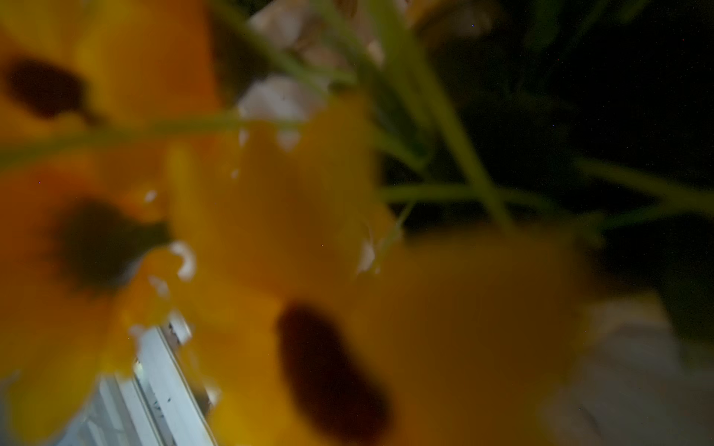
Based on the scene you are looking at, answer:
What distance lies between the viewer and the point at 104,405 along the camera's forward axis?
15.5 centimetres

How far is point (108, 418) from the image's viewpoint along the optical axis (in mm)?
153

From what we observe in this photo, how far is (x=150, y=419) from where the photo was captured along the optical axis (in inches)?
5.83

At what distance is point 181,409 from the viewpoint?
0.475ft

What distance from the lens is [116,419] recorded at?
0.501 feet

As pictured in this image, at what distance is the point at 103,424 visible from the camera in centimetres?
15.3

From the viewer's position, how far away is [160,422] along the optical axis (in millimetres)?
147

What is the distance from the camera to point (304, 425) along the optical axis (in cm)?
6.2

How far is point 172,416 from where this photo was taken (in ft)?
0.48
